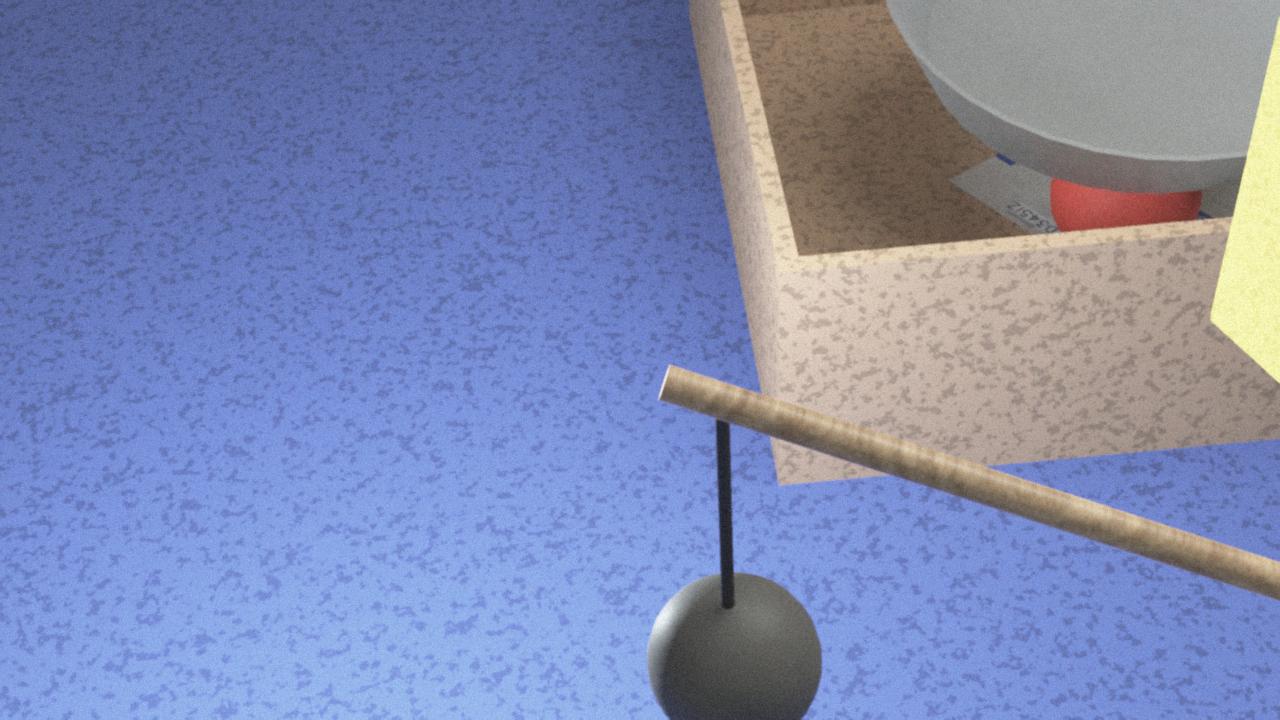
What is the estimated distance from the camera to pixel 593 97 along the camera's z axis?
0.962m

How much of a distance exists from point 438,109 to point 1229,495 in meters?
0.492

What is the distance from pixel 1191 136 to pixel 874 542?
9.87 inches

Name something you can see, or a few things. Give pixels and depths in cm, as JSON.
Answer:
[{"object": "ball", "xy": [734, 653], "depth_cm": 25.3}]

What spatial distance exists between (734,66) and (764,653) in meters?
0.534

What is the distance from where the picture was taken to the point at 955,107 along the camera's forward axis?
0.763 m

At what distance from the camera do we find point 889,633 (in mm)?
662

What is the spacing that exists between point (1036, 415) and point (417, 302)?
0.312 m

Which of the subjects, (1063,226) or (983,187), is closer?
(1063,226)

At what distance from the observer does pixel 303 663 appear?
66.7cm

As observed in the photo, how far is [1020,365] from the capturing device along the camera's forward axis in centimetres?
68.8

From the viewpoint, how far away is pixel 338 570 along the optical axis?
70.3 cm

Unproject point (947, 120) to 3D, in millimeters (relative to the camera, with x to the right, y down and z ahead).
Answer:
(171, -133, 920)

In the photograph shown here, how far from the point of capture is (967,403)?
2.298 feet

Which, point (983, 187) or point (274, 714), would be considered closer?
point (274, 714)

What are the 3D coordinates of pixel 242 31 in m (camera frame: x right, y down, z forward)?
(-0.249, -0.206, 1.040)

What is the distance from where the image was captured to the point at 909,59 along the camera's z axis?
0.968m

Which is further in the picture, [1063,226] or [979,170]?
[979,170]
